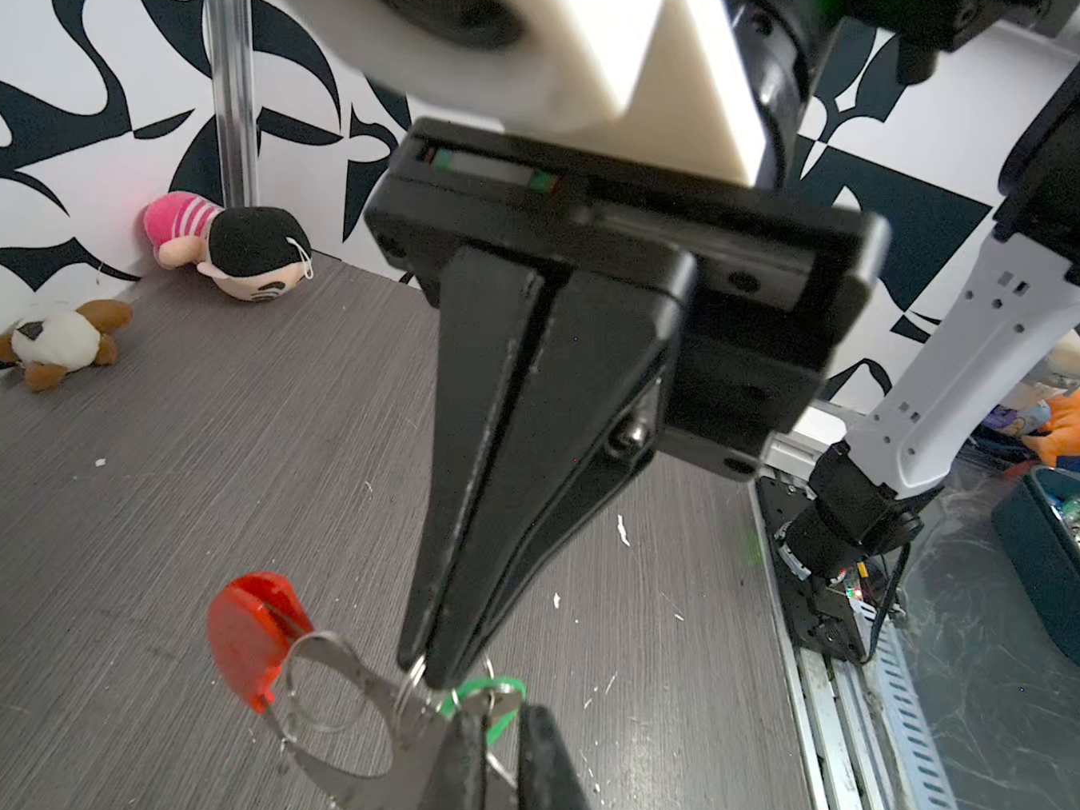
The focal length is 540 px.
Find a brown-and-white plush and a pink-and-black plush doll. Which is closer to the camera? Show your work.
Brown-and-white plush: pixel (56, 344), depth ≈ 46.5 cm
Pink-and-black plush doll: pixel (248, 247), depth ≈ 56.2 cm
Depths: 46.5 < 56.2
Answer: brown-and-white plush
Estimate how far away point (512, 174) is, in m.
0.11
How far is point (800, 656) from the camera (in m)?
0.49
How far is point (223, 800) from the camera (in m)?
0.31
